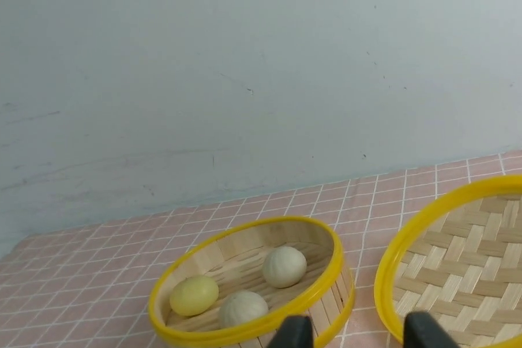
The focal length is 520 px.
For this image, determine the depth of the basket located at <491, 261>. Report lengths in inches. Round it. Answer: 21 inches
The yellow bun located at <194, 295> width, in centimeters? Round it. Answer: 5 centimeters
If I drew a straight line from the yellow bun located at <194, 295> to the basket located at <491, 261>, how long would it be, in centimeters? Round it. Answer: 33 centimeters
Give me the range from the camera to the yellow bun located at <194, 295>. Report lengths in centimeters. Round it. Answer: 59 centimeters
